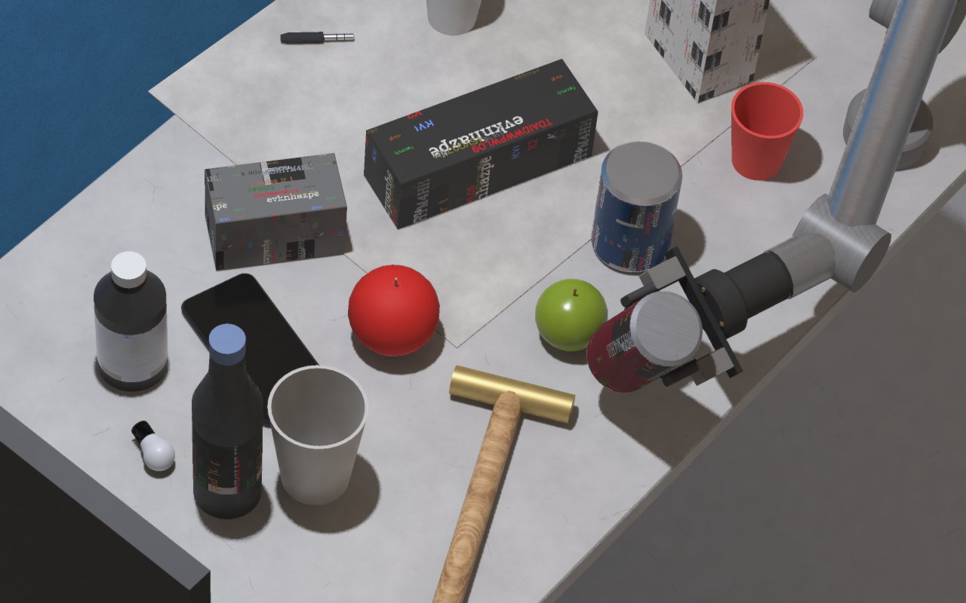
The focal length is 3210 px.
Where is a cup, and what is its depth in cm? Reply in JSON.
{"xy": [763, 128], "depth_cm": 306.4}
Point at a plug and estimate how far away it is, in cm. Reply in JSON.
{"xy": [313, 37], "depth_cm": 310.8}
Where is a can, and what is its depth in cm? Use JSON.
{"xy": [636, 206], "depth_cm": 289.3}
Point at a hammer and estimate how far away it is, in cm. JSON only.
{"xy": [490, 462], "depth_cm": 281.7}
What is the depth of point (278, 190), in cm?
291.7
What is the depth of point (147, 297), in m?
2.782
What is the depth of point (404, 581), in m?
2.770
